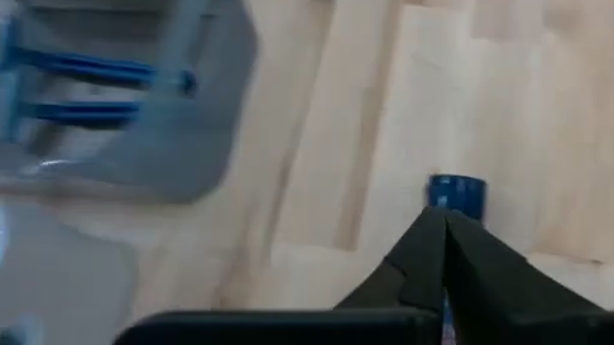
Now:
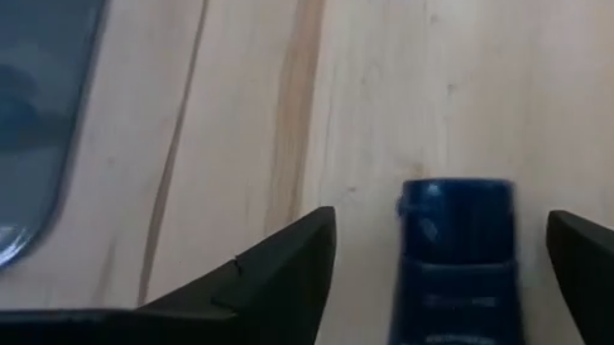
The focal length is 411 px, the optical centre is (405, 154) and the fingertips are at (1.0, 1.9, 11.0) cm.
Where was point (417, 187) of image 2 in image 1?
[437, 179]
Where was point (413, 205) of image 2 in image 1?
[434, 185]
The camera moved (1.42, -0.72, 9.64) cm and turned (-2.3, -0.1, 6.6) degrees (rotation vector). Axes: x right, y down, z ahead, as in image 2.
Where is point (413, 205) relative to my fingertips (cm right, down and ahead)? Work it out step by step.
In image 1: (434, 185)
Lens distortion: small
With the camera's turn undone = (434, 185) rotated by (2.3, 0.1, -6.6) degrees = (437, 165)
Disparity in y = 165 − 205 = -40 px
Pixels from centre = 165 − 154 = 11 px
Depth = (focal length × move down − pixels from centre × move ahead) / disparity = (411 × (-0.72) − 11 × 9.64) / (-40) = (-295.92 − 106.04) / (-40) = -401.96 / (-40) = 10.0 cm
Right of the camera = (x − centre x) × depth / focal length = (413 − 405) × 10.0 / 411 = 0.2 cm
Down from the camera = (y − centre y) × depth / focal length = (205 − 154) × 10.0 / 411 = 1.2 cm
Offset = (right, down, depth) − fingertips = (0.2, 1.2, 10.0) − (1.0, 1.9, 11.0) = (-0.8, -0.7, -1.0) cm
Would closing now pinch that exact spot? yes
